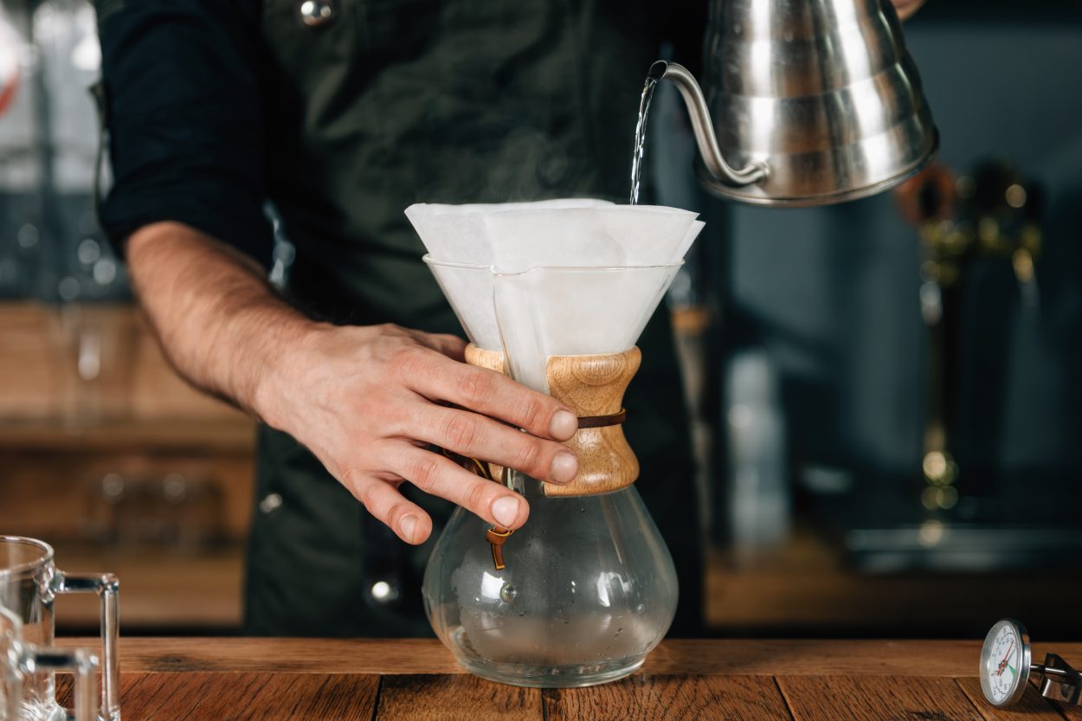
how long the glass rim of carafe at (537, 268) is? -> Around 135 millimetres, longest side.
In three-dimensional space, how far apart are the thermometer dial at (1005, 663) and the glass rim of carafe at (537, 268)? -> Looks like 325 millimetres.
If I'm looking through this camera, how far away is the glass rim of carafe at (537, 268)? -> 827 millimetres or so.
How do the glass carafe at (576, 528) and the thermometer dial compare in size? Which is bigger? -> Going with the glass carafe.
